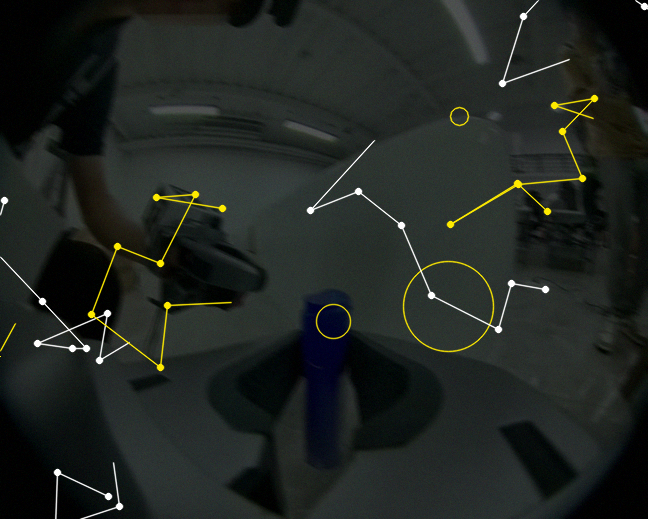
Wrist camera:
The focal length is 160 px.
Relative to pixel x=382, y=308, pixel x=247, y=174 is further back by 291 cm.
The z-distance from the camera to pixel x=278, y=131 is 308 cm.
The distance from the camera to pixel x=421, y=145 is 24 cm.
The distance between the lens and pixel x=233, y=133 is 253 cm.
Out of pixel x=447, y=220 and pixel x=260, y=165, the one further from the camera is pixel x=260, y=165.
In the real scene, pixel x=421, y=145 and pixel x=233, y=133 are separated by 394 cm, point to point.
